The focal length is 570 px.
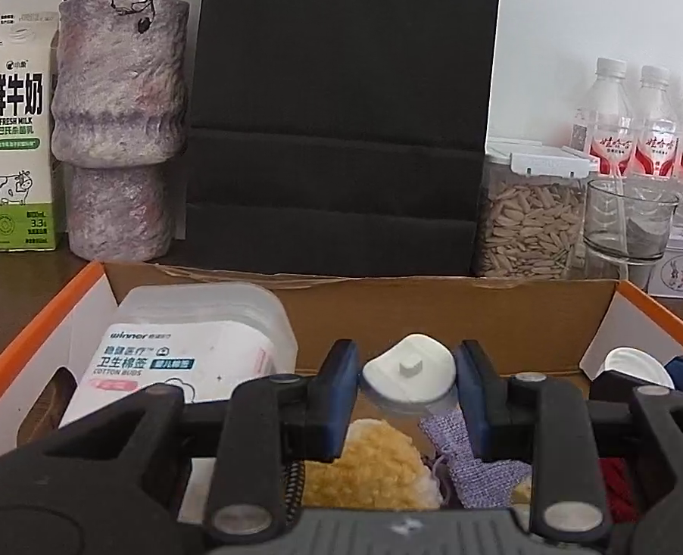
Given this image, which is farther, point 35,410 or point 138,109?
point 138,109

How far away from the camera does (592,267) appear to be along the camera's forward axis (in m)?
0.479

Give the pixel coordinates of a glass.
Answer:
[630,231]

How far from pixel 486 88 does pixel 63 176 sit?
0.412m

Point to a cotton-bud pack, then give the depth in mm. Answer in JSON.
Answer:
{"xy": [179, 360], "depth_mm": 161}

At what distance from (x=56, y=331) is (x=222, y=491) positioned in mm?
214

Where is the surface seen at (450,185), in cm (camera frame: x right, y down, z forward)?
(9.2, -7.8, 46.9)

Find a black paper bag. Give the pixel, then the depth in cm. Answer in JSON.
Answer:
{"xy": [342, 87], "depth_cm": 44.4}

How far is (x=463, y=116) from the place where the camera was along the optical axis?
1.468ft

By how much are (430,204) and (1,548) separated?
1.473 feet

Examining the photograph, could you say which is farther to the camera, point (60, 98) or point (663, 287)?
point (663, 287)

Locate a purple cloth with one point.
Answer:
[467,462]

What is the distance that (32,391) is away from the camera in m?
0.214

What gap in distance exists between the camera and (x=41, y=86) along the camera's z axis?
0.457m

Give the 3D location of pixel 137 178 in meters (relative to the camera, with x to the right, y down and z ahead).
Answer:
(-0.185, -0.084, 0.480)

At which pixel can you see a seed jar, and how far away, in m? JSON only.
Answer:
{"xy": [531, 216], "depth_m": 0.487}

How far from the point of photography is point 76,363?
0.257 meters

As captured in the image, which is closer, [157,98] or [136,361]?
[136,361]

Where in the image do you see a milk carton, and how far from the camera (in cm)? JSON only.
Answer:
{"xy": [20, 140], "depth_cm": 46.8}

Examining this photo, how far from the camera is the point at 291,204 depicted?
1.561ft

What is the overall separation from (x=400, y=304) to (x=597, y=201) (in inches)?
10.34

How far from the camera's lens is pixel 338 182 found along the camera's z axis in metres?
0.470

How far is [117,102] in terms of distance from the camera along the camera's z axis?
431mm
